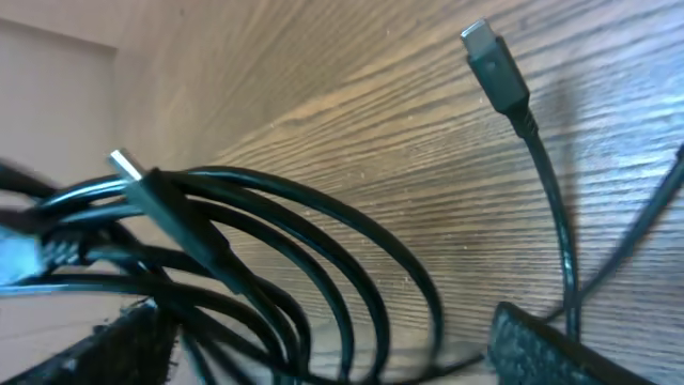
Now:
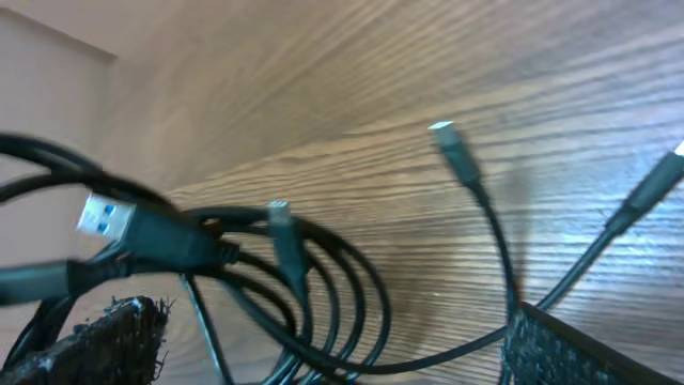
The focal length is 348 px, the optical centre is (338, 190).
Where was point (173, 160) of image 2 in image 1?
[184, 144]
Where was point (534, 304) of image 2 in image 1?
[584, 246]
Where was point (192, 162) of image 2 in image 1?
[201, 142]
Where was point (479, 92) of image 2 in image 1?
out of view
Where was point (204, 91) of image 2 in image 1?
[198, 65]
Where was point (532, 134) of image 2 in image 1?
[563, 36]
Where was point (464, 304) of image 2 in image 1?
[498, 255]
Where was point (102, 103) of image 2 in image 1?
[113, 98]
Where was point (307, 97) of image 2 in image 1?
[297, 49]
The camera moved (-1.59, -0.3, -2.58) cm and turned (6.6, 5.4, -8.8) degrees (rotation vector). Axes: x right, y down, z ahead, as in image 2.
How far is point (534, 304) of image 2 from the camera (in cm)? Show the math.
Same point in image 1: (584, 246)
Lens distortion: small
Without the rotation = (584, 246) rotated by (-6.6, -5.4, 8.8) degrees = (531, 317)
Shift in y = 317 - 304 = 13 px
Pixels from centre = 317 - 190 = 127 px
Depth = (focal length * move down - pixels from centre * move ahead) / shift = (348 * (-0.3) - 127 * (-2.58)) / 13 = (-104.4 - (-327.66)) / 13 = 223.26 / 13 = 17.2 cm
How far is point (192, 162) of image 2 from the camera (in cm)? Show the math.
Same point in image 1: (201, 142)
Lens distortion: small
Without the rotation = (201, 142) rotated by (-6.6, -5.4, 8.8) degrees = (170, 158)
Shift in x = 170 - 192 = -22 px
Pixels from centre = 170 - 338 = -168 px
Depth = (focal length * move right - pixels from centre * move ahead) / shift = (348 * (-1.59) - (-168) * (-2.58)) / (-22) = (-553.32 - 433.44) / (-22) = -986.76 / (-22) = 44.9 cm
